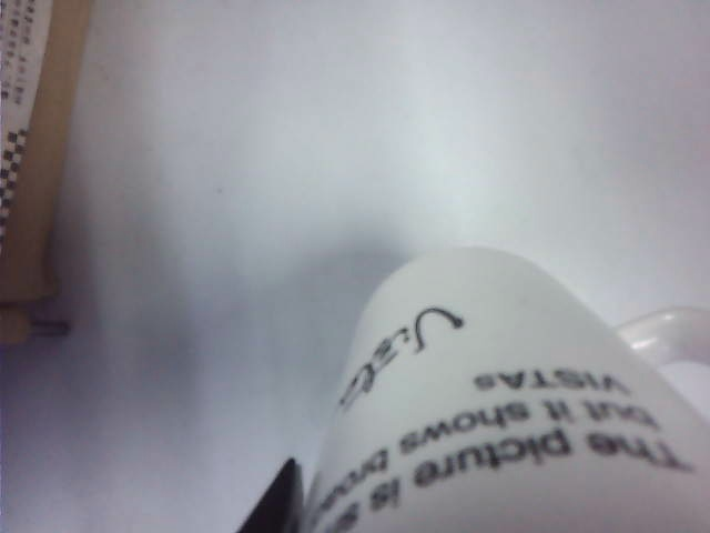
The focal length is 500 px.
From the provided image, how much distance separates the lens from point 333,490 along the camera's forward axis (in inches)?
3.01

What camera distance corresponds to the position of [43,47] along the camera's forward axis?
0.576 feet

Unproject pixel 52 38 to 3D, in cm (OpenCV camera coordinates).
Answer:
(-11.1, -8.2, 17.9)

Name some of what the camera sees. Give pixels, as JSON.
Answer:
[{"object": "mug", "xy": [510, 410]}]

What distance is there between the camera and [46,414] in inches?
7.67

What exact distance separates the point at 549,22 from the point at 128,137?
18.7 cm

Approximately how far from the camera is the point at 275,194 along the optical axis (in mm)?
208

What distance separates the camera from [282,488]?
0.09m

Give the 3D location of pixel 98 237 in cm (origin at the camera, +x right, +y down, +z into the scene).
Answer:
(-10.6, -1.2, 20.1)

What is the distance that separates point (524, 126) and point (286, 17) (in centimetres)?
11.1

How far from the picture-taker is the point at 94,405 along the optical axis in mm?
197

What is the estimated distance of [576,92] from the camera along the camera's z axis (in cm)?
22.3

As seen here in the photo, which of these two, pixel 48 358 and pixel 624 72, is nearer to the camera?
pixel 48 358

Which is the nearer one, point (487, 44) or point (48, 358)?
point (48, 358)

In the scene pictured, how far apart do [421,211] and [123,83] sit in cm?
13.2

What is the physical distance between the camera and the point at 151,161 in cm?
20.4

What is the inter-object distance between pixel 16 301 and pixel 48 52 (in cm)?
8.9
